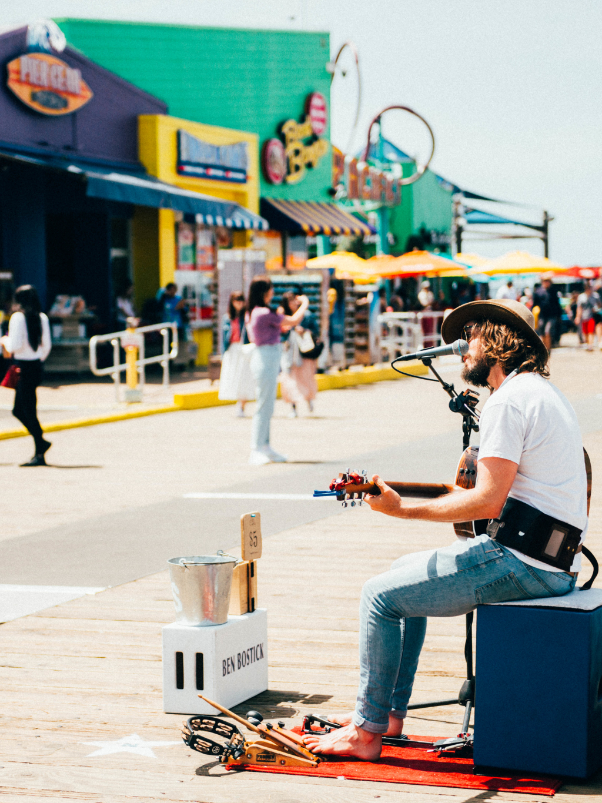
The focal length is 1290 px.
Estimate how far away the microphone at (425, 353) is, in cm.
468.0
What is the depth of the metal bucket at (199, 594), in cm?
509.8
